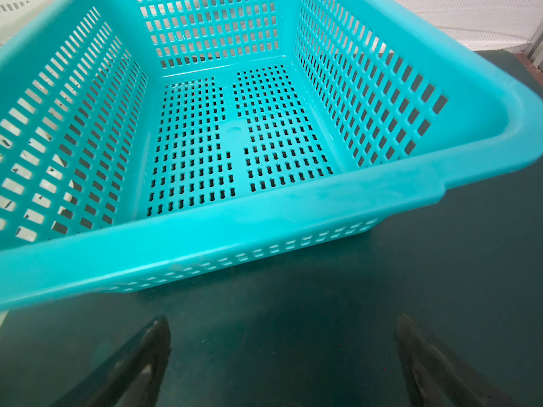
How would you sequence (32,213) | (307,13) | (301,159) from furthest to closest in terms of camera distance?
(307,13) → (301,159) → (32,213)

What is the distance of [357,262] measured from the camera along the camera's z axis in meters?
0.164

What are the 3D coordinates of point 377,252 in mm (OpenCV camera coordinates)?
(78, 34, 165)

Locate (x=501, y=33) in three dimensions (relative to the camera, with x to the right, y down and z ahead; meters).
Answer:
(0.327, -0.226, 0.301)

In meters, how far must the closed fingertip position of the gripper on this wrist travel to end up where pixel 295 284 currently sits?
0.067

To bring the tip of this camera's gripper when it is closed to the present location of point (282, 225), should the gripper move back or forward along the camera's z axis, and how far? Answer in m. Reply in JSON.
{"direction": "back", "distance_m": 0.018}

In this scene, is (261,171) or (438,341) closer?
(438,341)

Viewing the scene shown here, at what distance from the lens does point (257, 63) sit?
33.3cm

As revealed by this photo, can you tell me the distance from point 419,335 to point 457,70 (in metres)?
0.115

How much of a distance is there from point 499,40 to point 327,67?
0.294m

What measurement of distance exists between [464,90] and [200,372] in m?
0.201

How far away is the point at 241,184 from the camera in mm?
212

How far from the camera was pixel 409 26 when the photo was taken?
5.07 inches

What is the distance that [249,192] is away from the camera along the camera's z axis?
0.207 m

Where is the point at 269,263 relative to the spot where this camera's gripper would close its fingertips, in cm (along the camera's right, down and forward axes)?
(-0.4, -0.6, 7.6)

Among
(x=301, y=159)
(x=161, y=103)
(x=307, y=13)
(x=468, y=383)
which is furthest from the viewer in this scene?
(x=161, y=103)

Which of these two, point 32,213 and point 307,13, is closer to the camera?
point 32,213

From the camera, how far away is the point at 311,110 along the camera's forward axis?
25.8 cm

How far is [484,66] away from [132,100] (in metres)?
0.302

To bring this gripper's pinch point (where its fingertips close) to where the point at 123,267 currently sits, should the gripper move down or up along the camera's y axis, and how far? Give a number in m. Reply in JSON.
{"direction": "up", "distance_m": 0.028}

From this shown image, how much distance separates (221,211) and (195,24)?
0.314 meters

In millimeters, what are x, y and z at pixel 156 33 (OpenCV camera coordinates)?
(-145, -202, 291)

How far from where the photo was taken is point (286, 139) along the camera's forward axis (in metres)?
0.238

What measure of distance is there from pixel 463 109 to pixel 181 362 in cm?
20.3

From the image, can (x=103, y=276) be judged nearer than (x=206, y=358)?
Yes

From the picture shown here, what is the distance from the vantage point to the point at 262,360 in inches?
5.50

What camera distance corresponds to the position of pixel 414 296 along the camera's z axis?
146mm
